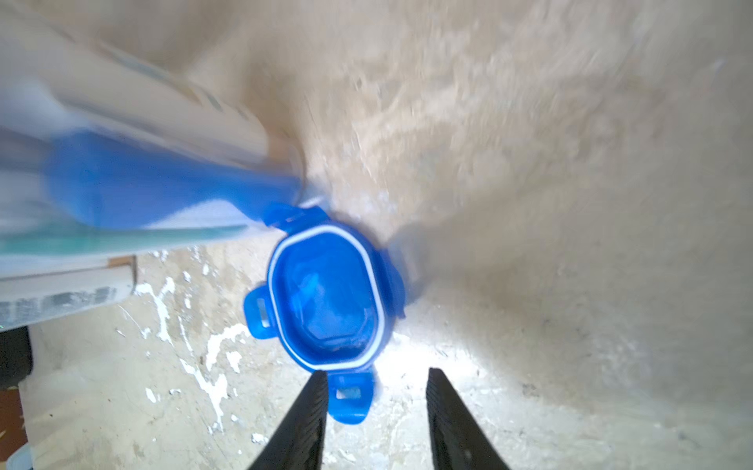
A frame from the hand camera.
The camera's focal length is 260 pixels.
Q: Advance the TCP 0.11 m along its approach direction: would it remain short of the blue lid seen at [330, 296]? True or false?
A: false
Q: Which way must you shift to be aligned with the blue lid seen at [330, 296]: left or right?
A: Looks like left.
